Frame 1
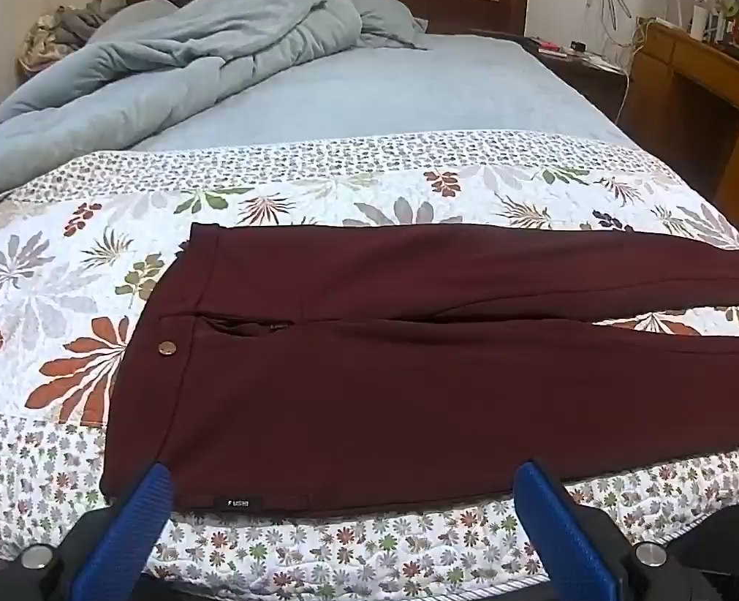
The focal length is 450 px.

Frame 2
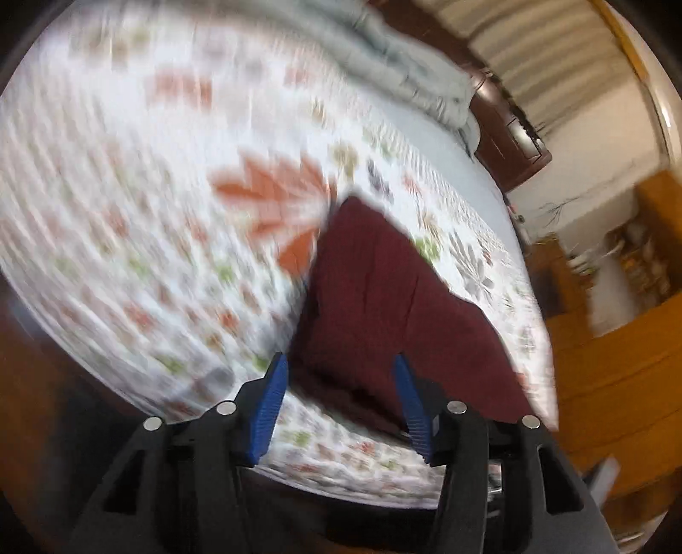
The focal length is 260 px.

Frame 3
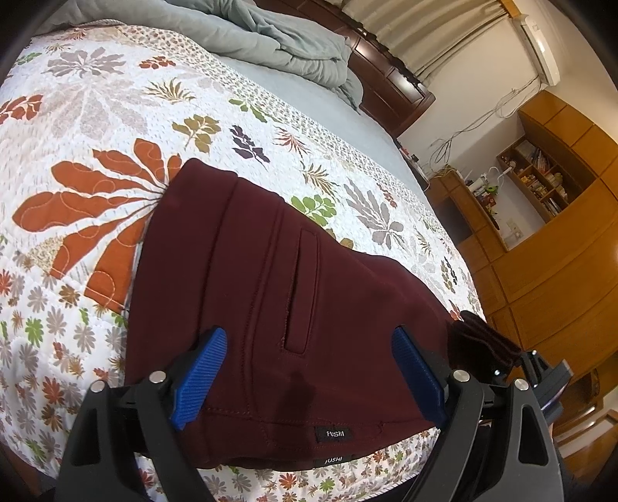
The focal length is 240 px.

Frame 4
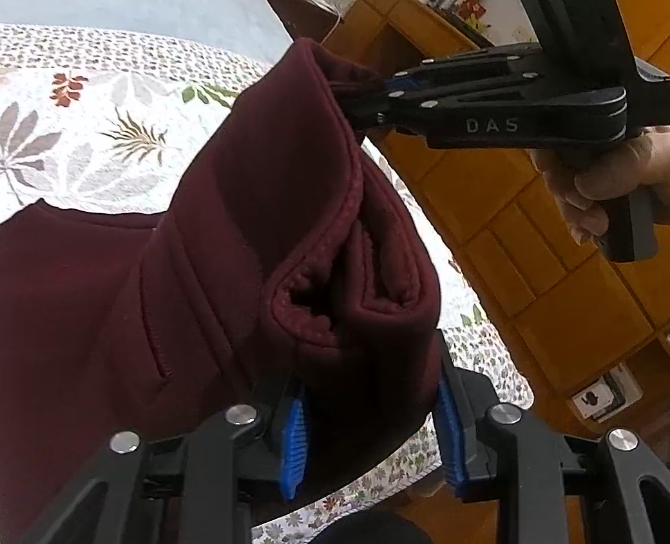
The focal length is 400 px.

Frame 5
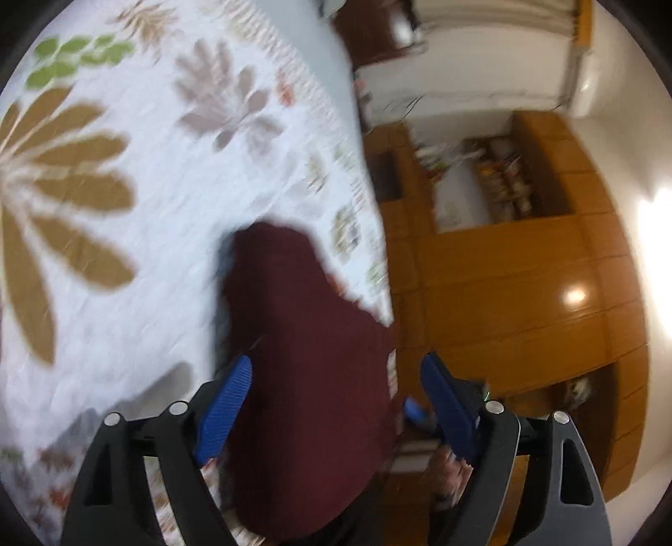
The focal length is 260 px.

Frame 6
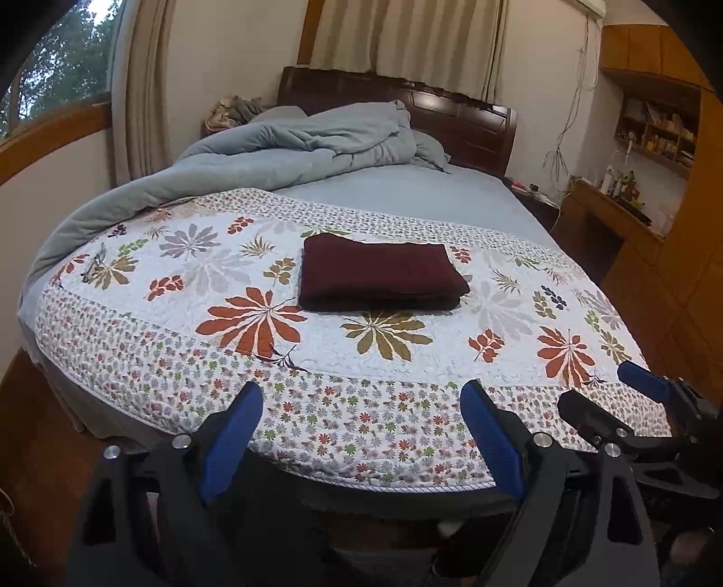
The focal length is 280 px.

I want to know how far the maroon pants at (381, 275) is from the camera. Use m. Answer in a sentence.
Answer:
The camera sees the maroon pants at (381, 275) at a depth of 0.51 m.
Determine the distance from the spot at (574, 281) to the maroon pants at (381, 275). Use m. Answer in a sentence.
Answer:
The Euclidean distance from the spot at (574, 281) to the maroon pants at (381, 275) measures 0.64 m.
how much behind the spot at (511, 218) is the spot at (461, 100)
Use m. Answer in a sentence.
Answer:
From the viewpoint, the spot at (461, 100) is farther than the spot at (511, 218) by approximately 0.44 m.
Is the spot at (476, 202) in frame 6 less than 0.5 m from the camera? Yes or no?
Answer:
No.
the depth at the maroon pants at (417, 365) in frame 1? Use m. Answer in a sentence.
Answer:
The camera depth at the maroon pants at (417, 365) in frame 1 is 0.39 m.
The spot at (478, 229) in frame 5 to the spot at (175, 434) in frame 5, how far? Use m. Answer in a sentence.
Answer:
The segment joining the spot at (478, 229) in frame 5 and the spot at (175, 434) in frame 5 has a length of 1.79 m.
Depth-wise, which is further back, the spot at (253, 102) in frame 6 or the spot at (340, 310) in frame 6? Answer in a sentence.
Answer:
From the camera's viewpoint, the farther of the spot at (253, 102) in frame 6 and the spot at (340, 310) in frame 6 is the spot at (253, 102) in frame 6.
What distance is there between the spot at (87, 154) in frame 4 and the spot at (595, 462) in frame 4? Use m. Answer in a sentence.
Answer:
The segment joining the spot at (87, 154) in frame 4 and the spot at (595, 462) in frame 4 has a length of 0.47 m.
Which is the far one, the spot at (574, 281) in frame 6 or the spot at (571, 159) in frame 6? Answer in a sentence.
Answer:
Comparing the spot at (574, 281) in frame 6 with the spot at (571, 159) in frame 6, the object at greater depth is the spot at (571, 159) in frame 6.
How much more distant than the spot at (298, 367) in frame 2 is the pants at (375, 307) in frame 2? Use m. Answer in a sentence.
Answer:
Compared with the spot at (298, 367) in frame 2, the pants at (375, 307) in frame 2 is farther from the lens by 0.05 m.
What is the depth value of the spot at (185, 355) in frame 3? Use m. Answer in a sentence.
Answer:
Measured from the camera, the spot at (185, 355) in frame 3 is 0.08 m away.
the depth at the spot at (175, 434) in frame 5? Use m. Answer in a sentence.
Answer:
Relative to the camera, the spot at (175, 434) in frame 5 sits at a depth of 0.06 m.
